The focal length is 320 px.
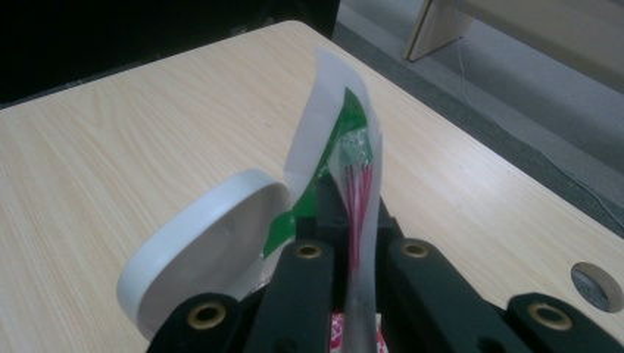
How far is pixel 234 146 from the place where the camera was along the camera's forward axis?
35.8cm

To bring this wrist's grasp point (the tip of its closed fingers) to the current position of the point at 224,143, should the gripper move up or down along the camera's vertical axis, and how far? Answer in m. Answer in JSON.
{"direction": "up", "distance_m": 0.043}

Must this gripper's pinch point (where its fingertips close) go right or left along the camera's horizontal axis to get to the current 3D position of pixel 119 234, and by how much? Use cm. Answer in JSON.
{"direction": "left", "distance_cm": 17.7}

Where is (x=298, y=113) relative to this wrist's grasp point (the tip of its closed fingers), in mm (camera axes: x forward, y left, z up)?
(291, 26, 85)

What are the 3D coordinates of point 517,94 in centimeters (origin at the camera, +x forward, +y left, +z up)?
(170.8, -110.7, 43.8)

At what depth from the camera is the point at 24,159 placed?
1.026 feet

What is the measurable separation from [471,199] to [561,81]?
6.732ft

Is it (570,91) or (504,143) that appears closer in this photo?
(504,143)

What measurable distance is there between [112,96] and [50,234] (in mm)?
180

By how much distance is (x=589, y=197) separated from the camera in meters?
1.316

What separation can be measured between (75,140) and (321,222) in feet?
1.177

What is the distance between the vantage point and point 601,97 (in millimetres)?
1794

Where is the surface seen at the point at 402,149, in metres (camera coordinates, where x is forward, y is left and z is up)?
(0.391, -0.111, 0.033)

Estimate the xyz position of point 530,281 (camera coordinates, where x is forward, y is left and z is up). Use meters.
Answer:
(0.304, -0.210, -0.101)

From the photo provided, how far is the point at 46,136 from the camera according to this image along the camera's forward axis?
333 mm

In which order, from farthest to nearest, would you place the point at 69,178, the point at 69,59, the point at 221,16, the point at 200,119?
the point at 221,16 → the point at 69,59 → the point at 200,119 → the point at 69,178

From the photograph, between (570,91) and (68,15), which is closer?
(68,15)

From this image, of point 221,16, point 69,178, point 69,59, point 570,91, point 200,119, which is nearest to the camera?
point 69,178

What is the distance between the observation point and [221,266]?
13.6 cm

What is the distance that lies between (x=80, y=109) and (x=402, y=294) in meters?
0.420

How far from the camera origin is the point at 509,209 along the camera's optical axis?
1.167 ft

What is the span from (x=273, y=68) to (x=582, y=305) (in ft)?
1.446

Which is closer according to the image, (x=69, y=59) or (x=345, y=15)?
(x=69, y=59)

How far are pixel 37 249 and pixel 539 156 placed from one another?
171.7 centimetres

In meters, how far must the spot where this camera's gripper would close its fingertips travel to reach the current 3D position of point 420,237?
0.235

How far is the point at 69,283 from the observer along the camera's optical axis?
0.251 m

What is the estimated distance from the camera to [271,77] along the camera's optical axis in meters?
0.442
